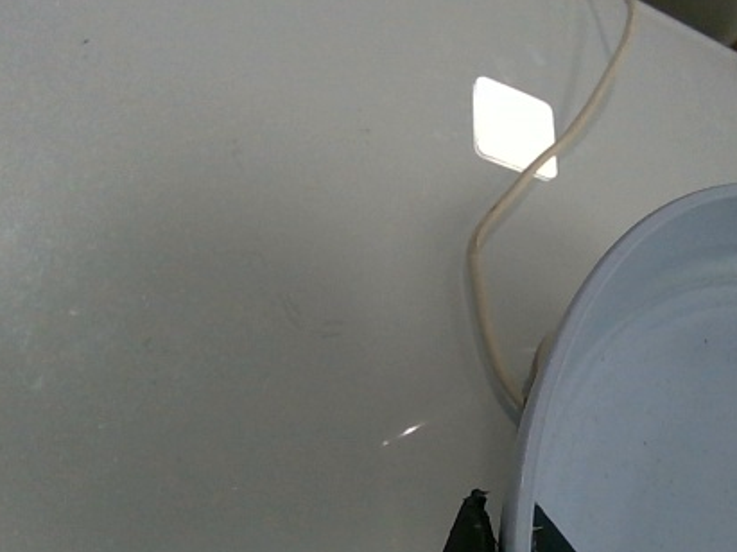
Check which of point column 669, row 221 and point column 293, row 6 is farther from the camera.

Point column 293, row 6

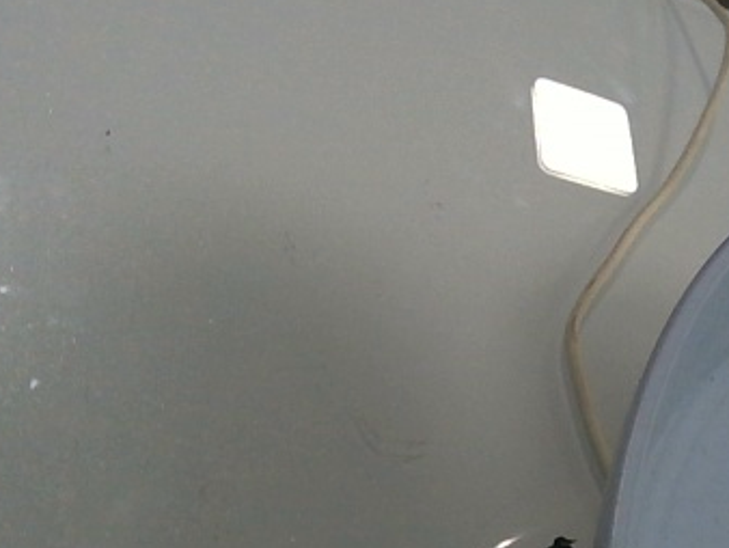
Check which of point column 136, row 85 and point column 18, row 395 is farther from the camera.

Point column 136, row 85

